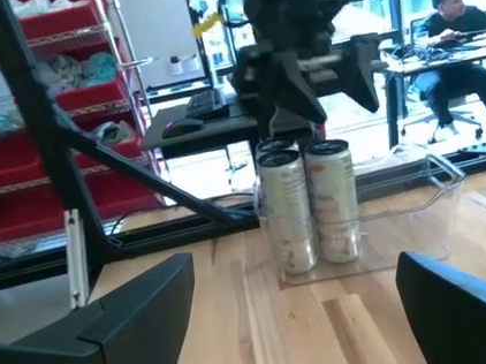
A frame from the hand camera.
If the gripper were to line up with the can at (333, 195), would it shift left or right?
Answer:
Easy: right.
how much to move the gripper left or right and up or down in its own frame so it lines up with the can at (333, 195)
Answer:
Go 2.7 in to the right and 3.6 in down.
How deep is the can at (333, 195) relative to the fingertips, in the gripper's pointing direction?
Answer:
The can at (333, 195) is 12.7 in ahead.
